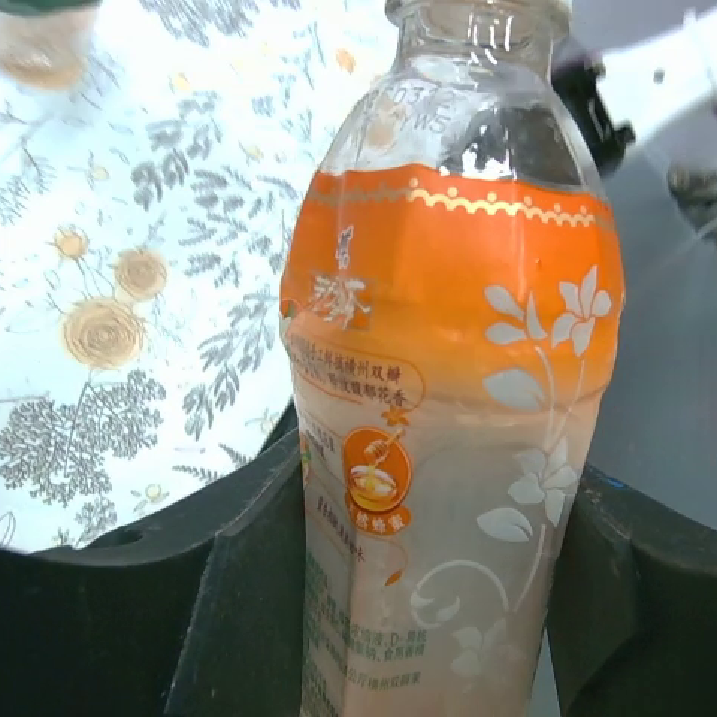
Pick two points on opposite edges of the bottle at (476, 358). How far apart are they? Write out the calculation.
Physical span ≈ 5.2 cm
Endpoints: (292, 358), (613, 358)
Span in pixels = 613 - 292 = 321 px
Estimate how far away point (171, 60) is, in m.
0.38
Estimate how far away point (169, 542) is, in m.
0.07
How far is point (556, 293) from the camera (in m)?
0.08
